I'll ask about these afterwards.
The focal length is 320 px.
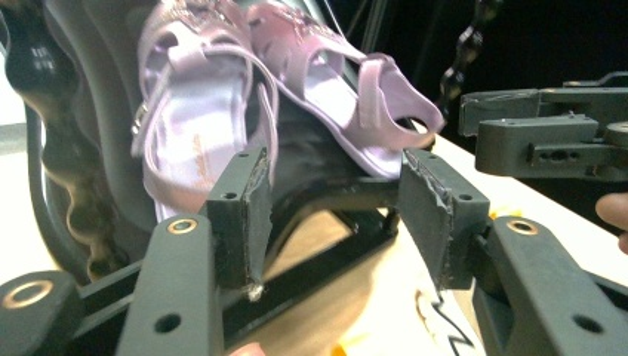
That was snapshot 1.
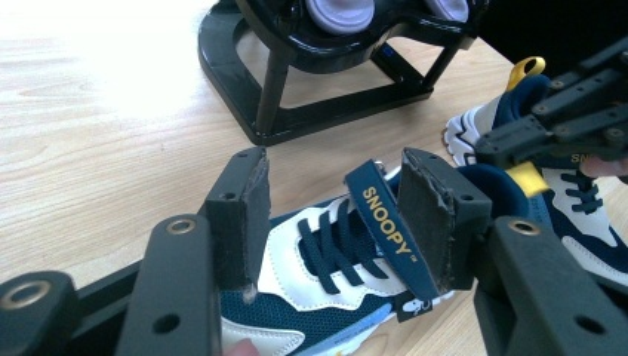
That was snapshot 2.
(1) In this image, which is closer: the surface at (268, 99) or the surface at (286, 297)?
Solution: It's the surface at (286, 297).
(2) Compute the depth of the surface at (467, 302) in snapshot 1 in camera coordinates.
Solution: Its depth is about 24.5 centimeters.
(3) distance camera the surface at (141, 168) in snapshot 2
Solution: The depth is 24.3 centimeters.
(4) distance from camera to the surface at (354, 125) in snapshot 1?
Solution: Estimated at 23.3 centimeters.
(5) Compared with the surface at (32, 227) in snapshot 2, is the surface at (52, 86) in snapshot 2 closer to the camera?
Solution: nope
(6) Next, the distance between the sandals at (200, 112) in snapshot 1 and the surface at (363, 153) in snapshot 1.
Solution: Looks like 12.2 centimeters.
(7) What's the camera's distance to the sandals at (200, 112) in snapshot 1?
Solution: About 17.2 centimeters.
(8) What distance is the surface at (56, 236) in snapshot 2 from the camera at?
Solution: About 19.9 centimeters from the camera.
